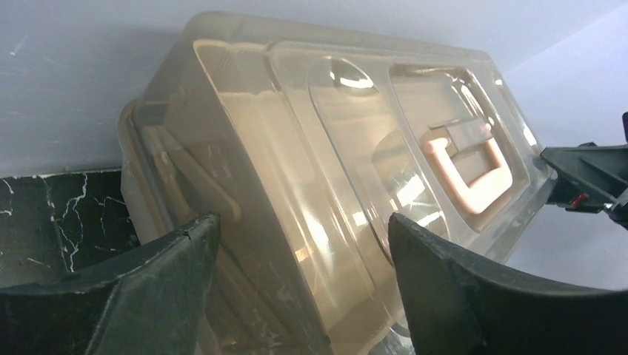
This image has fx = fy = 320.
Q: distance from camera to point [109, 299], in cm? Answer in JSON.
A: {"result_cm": 6.7}
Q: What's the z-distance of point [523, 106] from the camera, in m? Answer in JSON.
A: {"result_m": 0.590}
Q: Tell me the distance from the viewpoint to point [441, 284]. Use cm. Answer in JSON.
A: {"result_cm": 9.1}
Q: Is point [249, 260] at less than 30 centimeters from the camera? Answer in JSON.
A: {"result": true}
